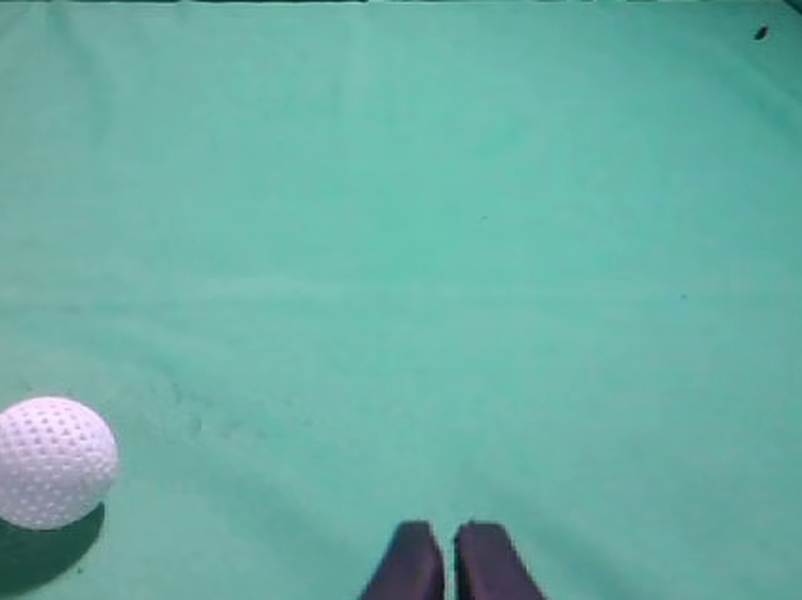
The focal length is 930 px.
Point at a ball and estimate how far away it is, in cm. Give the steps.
Pixel: (46, 452)
Edges: (47, 397), (47, 528)
Size in the image = 528 - 397 = 131 px
Real size ≈ 3.8 cm
Depth = focal length × real size / size in the image = 930 × 3.8 / 131 = 27.0 cm
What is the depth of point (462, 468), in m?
0.315
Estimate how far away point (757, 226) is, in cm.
44.3
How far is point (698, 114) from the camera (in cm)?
53.6
